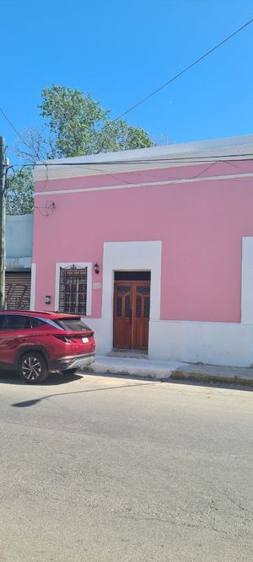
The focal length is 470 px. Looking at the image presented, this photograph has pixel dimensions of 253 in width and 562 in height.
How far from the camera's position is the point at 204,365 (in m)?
12.7

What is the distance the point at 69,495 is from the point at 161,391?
18.6 feet

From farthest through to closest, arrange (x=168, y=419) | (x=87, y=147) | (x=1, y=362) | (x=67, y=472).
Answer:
1. (x=87, y=147)
2. (x=1, y=362)
3. (x=168, y=419)
4. (x=67, y=472)

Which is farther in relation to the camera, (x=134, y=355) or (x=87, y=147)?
(x=87, y=147)

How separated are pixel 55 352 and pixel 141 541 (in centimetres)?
658

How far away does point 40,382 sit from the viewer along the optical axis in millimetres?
9820

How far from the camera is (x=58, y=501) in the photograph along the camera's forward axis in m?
3.94

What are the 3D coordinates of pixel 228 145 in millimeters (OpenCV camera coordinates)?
(2838, -3761, 13094)

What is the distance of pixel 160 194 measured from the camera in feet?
45.3

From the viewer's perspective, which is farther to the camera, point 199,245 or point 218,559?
point 199,245

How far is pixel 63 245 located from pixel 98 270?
1463mm

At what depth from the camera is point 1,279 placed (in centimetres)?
1356

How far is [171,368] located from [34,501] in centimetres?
814

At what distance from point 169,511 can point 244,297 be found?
9.40 metres

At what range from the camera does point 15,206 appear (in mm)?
27031

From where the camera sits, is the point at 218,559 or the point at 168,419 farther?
the point at 168,419

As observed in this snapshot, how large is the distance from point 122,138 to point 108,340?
52.8 feet

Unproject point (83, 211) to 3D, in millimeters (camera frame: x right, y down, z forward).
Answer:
(-1363, -2170, 14836)

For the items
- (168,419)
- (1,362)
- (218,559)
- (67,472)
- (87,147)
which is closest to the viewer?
(218,559)

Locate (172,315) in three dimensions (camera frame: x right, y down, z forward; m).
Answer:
(1.32, 0.99, 13.54)

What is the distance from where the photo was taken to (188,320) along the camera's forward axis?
1334cm

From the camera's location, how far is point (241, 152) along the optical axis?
12.8 metres

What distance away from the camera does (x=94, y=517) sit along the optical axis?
3670mm
